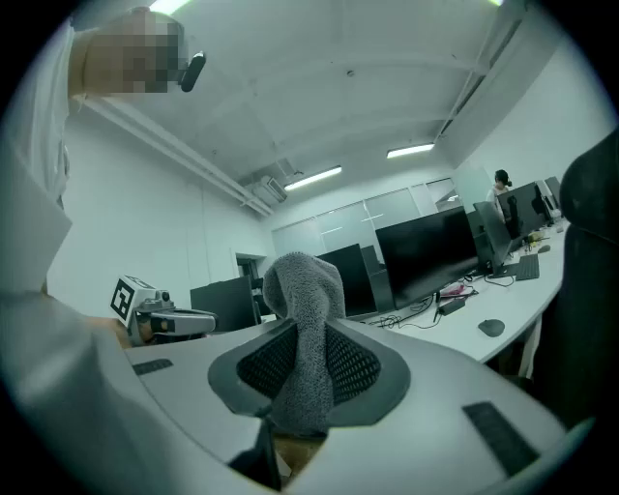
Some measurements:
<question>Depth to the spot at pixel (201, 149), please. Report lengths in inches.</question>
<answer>74.1 inches</answer>
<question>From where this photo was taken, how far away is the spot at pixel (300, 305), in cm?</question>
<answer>10.4 centimeters</answer>
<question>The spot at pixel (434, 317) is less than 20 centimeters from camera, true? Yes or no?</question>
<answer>no</answer>
